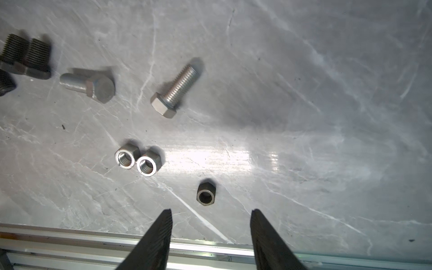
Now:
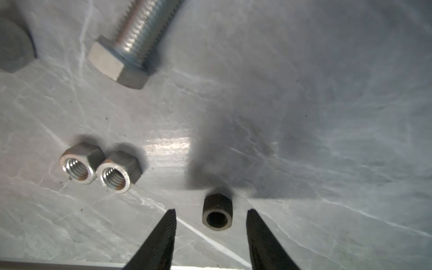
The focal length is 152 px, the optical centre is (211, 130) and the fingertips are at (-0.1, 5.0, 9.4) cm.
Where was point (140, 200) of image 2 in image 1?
[157, 184]
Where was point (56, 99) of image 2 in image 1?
[118, 117]
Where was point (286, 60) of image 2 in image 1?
[246, 110]
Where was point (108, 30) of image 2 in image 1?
[157, 87]
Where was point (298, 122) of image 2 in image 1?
[253, 142]
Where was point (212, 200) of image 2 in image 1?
[203, 185]
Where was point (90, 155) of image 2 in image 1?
[134, 151]
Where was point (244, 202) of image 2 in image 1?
[223, 189]
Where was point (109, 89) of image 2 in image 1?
[151, 115]
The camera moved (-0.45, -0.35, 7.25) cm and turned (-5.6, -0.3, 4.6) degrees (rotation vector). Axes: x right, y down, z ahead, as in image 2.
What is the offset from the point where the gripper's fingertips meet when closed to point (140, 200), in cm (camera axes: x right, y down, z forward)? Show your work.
Match in image 1: (157, 184)
Lens distortion: small
With the camera's turn undone = (157, 184) rotated by (5.6, 0.3, -4.6) degrees = (163, 172)
Parallax in y = 172 - 200 = -28 px
Pixels from centre = 172 - 130 = 42 px
Depth = (focal length × move down - pixels from centre × move ahead) / parallax = (152 × (-0.35) - 42 × 7.25) / (-28) = (-53.2 - 304.5) / (-28) = -357.7 / (-28) = 12.8 cm
Right of the camera ≈ -6.0 cm
Down from the camera ≈ 5.5 cm
From the fingertips = (right, down, depth) - fingertips = (-6.0, 5.5, 12.8) - (-0.1, 5.0, 9.4) = (-5.9, 0.5, 3.4) cm
If I closed now, would that point be between the fingertips? no
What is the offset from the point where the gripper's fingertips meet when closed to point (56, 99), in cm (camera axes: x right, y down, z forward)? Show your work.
Match in image 1: (118, 117)
Lens distortion: small
With the camera's turn undone = (118, 117) rotated by (5.6, 0.3, -4.6) degrees = (117, 110)
Parallax in x = 117 - 56 = 61 px
Pixels from centre = 117 - 211 = -94 px
Depth = (focal length × move right - pixels from centre × move ahead) / parallax = (152 × (-0.45) - (-94) × 7.25) / 61 = (-68.4 - (-681.5)) / 61 = 613.1 / 61 = 10.1 cm
Right of the camera ≈ -10.4 cm
Down from the camera ≈ -1.9 cm
From the fingertips = (right, down, depth) - fingertips = (-10.4, -1.9, 10.1) - (-0.1, 5.0, 9.4) = (-10.3, -6.9, 0.7) cm
If I closed now, would that point be between the fingertips? no
